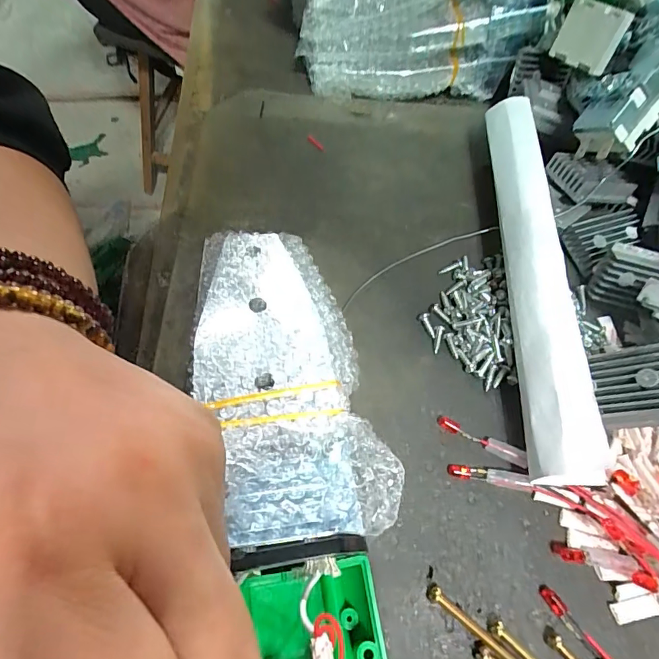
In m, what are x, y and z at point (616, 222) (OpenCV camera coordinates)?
(0.169, -0.063, 0.258)

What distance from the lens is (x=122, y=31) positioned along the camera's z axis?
77.7cm

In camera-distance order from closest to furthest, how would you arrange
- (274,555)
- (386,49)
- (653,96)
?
(274,555)
(653,96)
(386,49)

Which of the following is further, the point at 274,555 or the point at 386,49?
the point at 386,49

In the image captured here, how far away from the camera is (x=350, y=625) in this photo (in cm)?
15.2

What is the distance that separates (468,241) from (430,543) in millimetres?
163

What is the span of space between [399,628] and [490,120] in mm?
288

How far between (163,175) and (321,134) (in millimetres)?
1126

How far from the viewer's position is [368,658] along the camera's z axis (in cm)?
13.9

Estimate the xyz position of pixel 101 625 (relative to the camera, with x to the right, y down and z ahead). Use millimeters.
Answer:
(-38, 50, 73)

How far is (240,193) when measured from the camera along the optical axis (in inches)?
10.28

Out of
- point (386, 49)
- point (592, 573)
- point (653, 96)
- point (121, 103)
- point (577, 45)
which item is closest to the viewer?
point (592, 573)

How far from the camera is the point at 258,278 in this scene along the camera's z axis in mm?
213

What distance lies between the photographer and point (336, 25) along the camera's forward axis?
0.965 ft

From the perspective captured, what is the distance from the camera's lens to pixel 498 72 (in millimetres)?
319

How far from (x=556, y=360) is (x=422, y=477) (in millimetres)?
77

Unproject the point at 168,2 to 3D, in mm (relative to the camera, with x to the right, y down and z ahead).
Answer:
(-260, -529, 708)

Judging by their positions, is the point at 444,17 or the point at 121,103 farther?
the point at 121,103

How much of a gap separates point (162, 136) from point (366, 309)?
137.8 cm

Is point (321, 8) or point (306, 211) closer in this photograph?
point (306, 211)

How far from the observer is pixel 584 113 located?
0.254 m

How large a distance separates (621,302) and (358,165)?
6.80 inches

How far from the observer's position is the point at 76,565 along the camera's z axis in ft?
0.242
